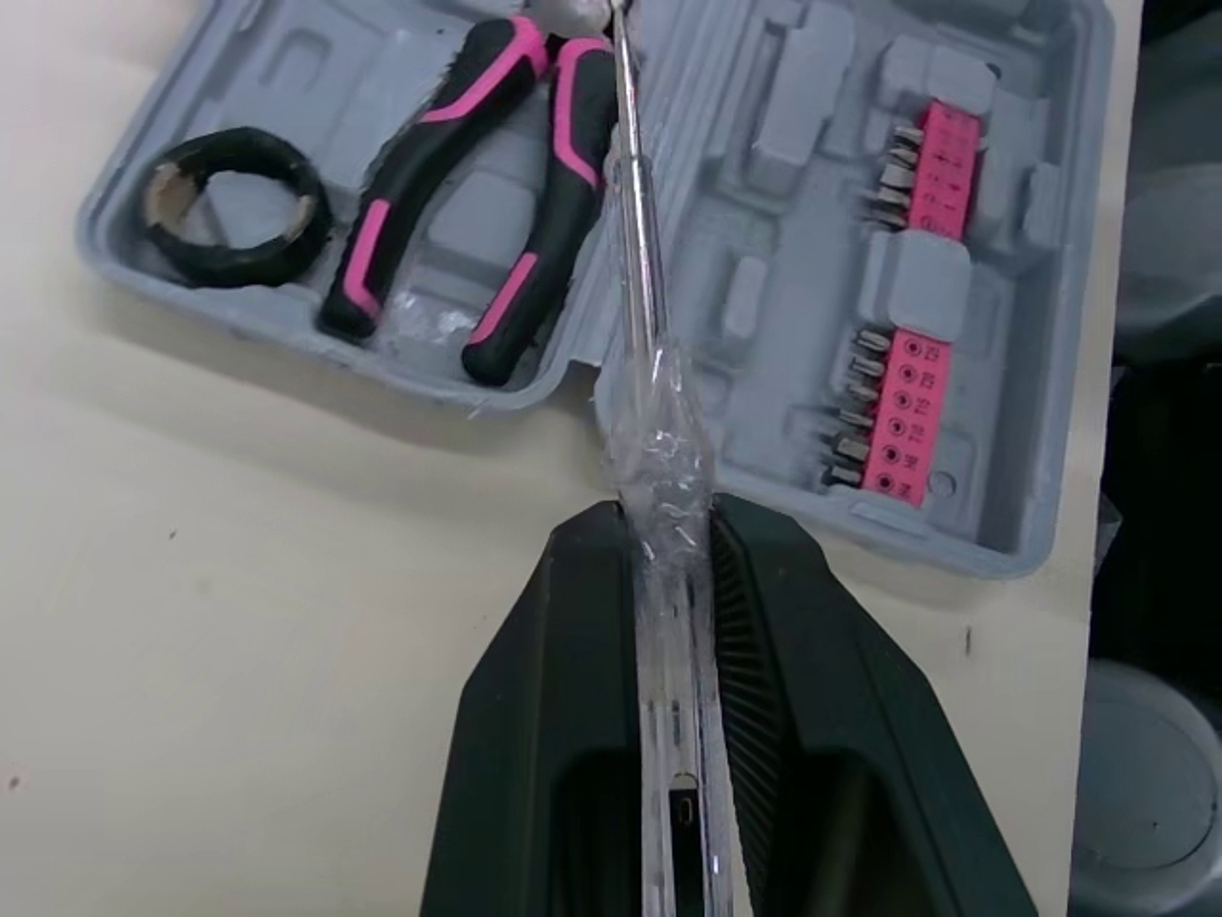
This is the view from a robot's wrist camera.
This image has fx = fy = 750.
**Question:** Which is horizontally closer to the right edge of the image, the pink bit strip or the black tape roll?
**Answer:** the pink bit strip

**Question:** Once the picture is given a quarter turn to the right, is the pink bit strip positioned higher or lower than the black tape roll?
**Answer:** lower

